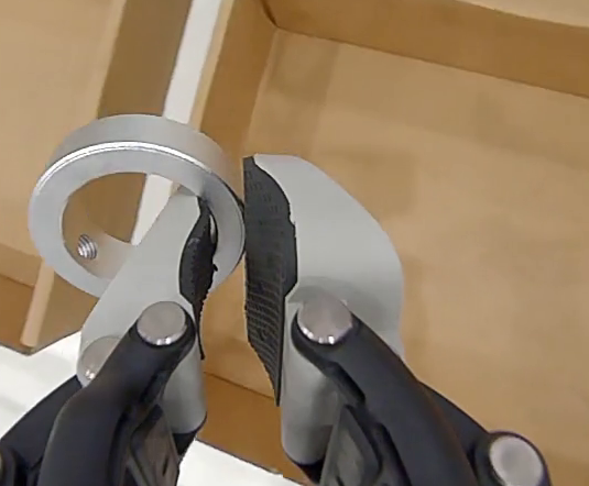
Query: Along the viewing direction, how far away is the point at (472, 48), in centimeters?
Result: The depth is 24.4cm.
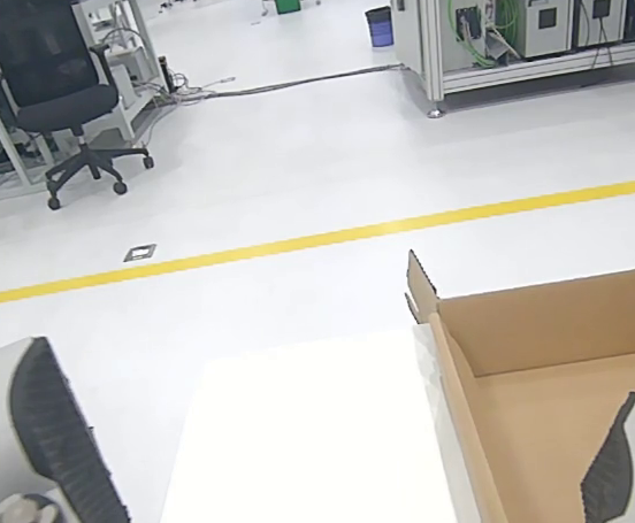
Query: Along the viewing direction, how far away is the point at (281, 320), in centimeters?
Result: The depth is 181.5cm.
